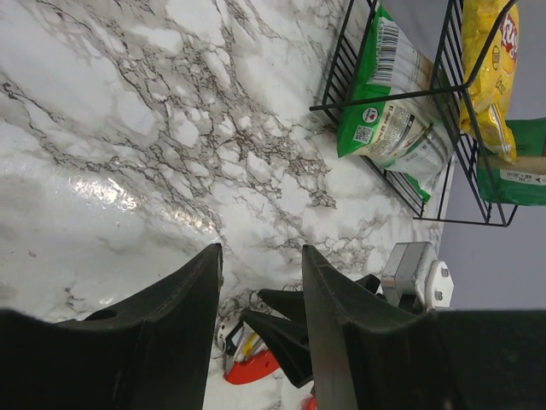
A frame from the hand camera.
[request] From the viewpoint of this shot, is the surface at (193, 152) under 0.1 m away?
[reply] No
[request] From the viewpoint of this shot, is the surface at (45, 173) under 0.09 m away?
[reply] No
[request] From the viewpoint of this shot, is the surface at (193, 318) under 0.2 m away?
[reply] Yes
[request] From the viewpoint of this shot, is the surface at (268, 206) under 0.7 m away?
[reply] Yes
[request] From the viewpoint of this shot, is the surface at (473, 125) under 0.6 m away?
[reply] Yes
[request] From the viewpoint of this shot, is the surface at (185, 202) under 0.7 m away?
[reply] Yes
